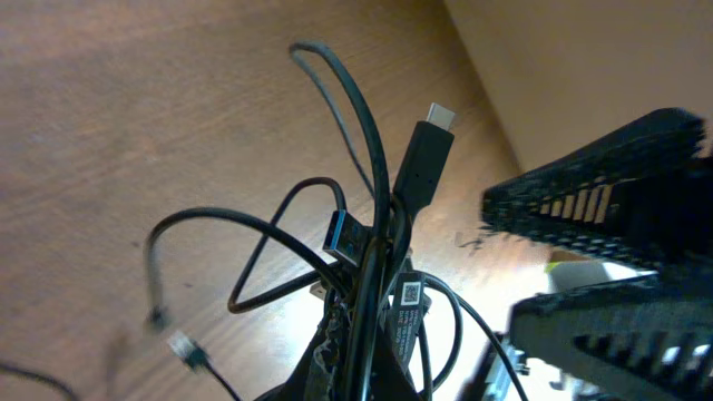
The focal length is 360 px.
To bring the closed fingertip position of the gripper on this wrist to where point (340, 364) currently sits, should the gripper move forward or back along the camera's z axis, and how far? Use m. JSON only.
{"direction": "back", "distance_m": 0.029}

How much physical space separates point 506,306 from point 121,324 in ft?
1.947

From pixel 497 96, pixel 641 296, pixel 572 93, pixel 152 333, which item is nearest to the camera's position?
pixel 641 296

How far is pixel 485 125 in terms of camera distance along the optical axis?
737 mm

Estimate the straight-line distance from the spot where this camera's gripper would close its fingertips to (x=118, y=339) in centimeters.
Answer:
26.4

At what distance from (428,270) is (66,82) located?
1.505ft

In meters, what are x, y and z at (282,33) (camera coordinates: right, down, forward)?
(-0.091, -0.204, 0.439)

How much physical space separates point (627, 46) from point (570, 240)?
2.061 ft

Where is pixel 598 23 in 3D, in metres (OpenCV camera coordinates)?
(0.402, -0.295, 0.595)

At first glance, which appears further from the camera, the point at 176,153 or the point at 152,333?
the point at 176,153

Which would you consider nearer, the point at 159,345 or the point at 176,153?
the point at 159,345

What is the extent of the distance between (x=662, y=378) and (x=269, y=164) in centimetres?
35.5

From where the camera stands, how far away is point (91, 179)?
283mm

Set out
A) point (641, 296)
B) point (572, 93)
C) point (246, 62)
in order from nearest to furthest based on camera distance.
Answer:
point (641, 296), point (246, 62), point (572, 93)

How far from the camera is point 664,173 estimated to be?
0.416 ft

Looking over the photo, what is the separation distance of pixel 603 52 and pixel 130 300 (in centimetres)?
75.9

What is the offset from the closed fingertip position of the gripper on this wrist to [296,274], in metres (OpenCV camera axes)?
(-0.063, 0.045, 0.290)

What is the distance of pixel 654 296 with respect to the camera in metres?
0.082

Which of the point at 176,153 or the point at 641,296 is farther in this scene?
the point at 176,153

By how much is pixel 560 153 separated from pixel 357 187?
0.505 meters

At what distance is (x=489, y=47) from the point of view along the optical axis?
71.7cm

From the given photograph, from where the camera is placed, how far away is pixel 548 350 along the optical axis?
96mm

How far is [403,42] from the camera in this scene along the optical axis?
23.87 inches

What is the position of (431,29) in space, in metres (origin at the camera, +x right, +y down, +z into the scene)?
(0.139, -0.321, 0.674)

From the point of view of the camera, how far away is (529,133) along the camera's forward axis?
0.757 meters

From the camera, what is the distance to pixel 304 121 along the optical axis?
435 mm

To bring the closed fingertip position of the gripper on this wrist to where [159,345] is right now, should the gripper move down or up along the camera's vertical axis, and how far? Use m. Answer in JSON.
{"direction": "down", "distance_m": 0.083}
